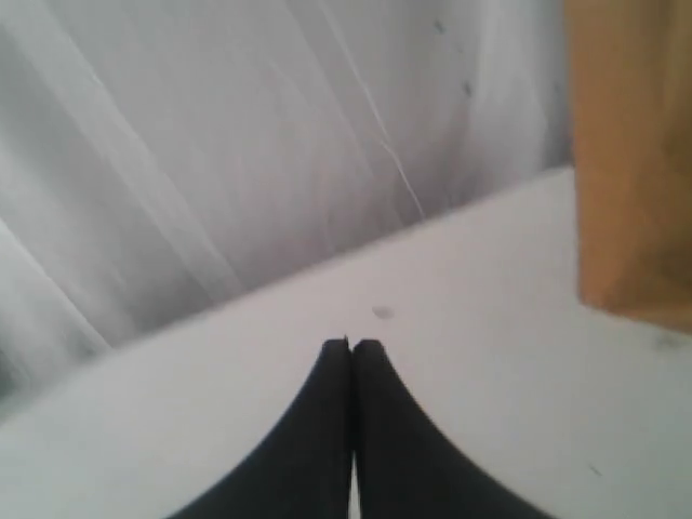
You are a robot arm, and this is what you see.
how far between pixel (600, 418) and pixel (277, 382)
a) 0.301 metres b) 0.651 metres c) 1.408 metres
a) 0.301 metres
Guess how far pixel (325, 226) is from the lens.
a) 1.221 metres b) 1.840 metres c) 0.810 metres d) 0.537 metres
c) 0.810 metres
distance pixel (32, 439) and pixel (55, 221)
a) 0.311 metres b) 0.506 metres
a) 0.311 metres
What is the distance between the camera and pixel (32, 439)?
a) 1.335 metres b) 0.625 metres c) 2.853 metres
b) 0.625 metres
Looking from the camera, how much further away is pixel (89, 168) than pixel (64, 435)?
a) 0.265 metres b) 0.086 metres c) 0.466 metres d) 0.151 metres
d) 0.151 metres
Pixel (89, 168) is how far from pixel (64, 435)?
a) 0.509 metres b) 0.357 metres
b) 0.357 metres
From where the camera sits, does pixel (55, 221) lie nearer than pixel (600, 418)?
a) No b) Yes
a) No
